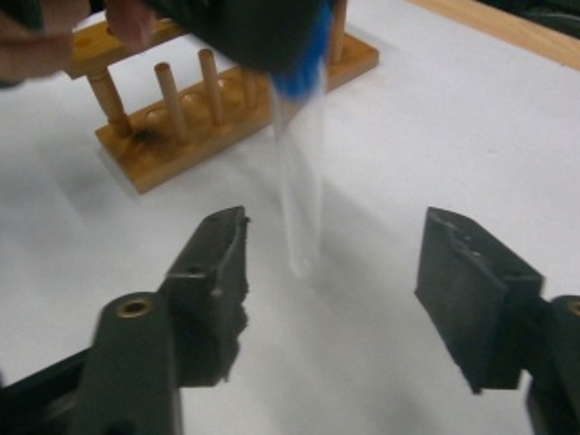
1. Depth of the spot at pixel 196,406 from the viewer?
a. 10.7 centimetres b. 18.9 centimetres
b
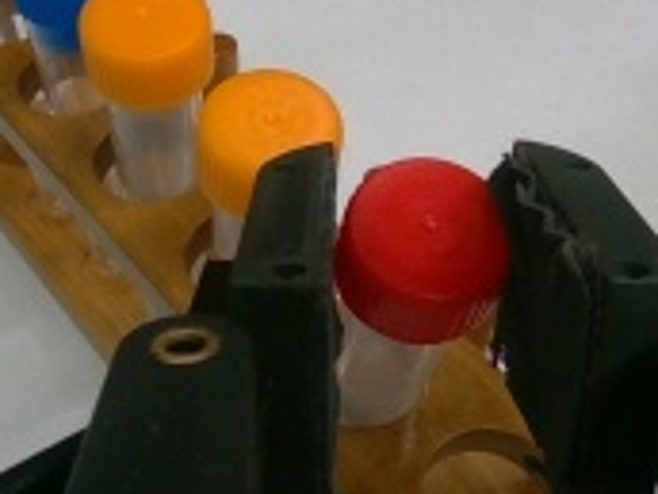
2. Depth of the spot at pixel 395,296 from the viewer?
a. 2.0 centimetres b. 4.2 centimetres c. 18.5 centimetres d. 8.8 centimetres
d
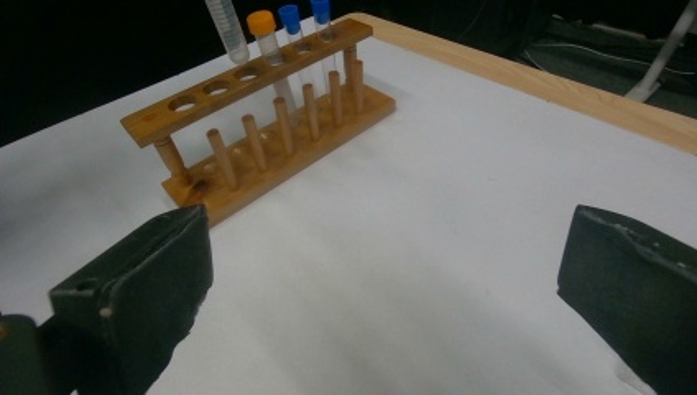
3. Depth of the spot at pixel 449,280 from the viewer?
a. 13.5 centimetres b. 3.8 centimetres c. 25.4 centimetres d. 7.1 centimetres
c
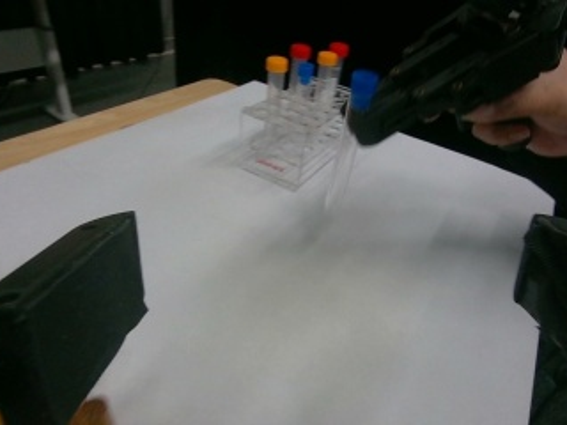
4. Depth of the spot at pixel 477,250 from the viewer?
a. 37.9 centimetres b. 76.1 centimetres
a
